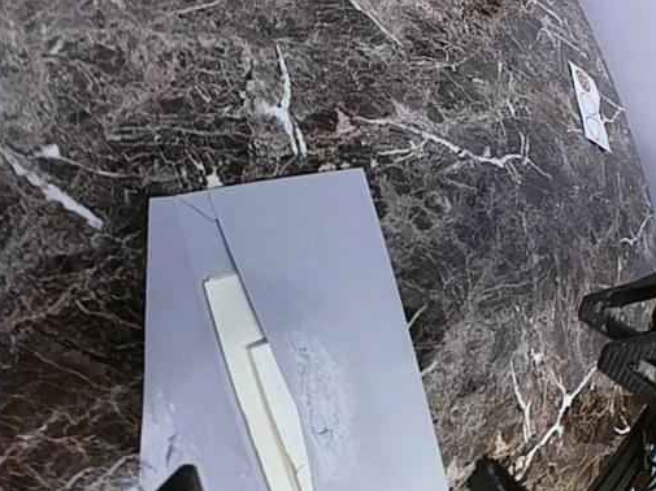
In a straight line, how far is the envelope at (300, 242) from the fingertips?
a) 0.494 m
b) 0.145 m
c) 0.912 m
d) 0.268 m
b)

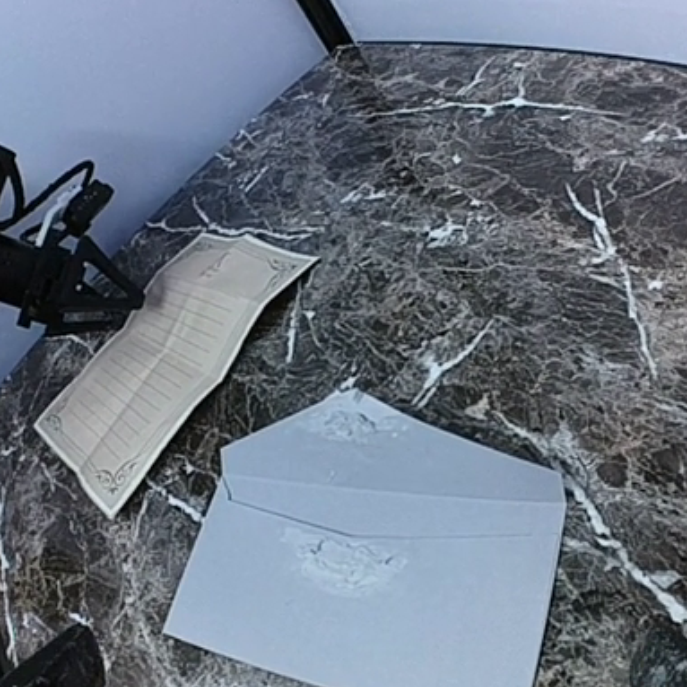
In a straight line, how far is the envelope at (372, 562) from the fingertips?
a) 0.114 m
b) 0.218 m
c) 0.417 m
b)

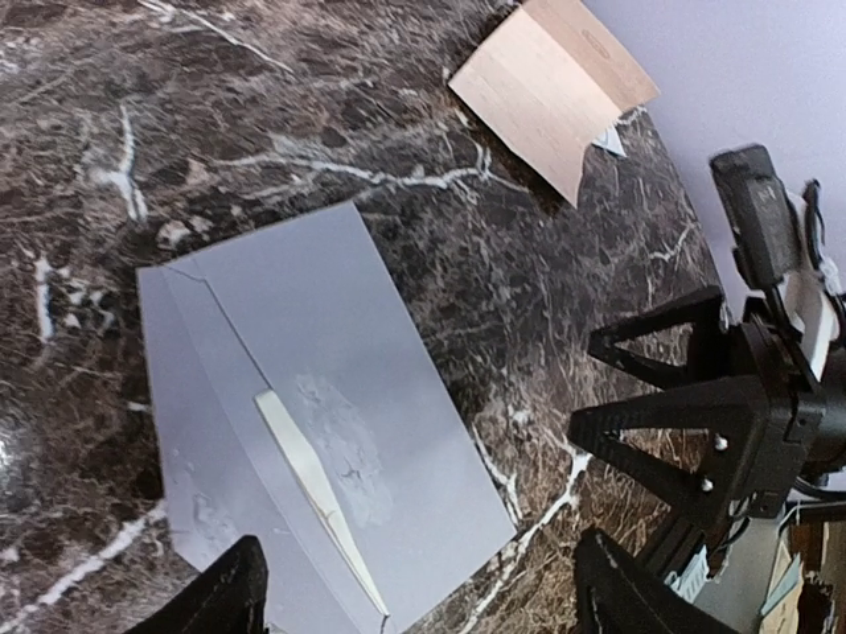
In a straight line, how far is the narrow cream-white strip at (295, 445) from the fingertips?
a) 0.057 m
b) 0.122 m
b)

